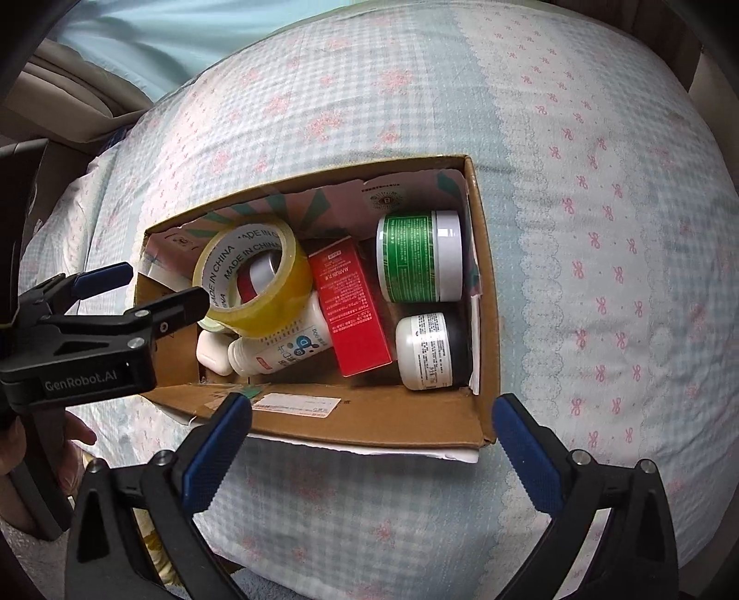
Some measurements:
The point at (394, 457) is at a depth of 23.3 cm.
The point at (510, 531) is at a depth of 18.8 cm.
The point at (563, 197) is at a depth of 20.5 cm.
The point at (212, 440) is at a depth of 8.0 cm.
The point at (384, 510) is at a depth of 22.7 cm.
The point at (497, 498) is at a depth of 20.0 cm.
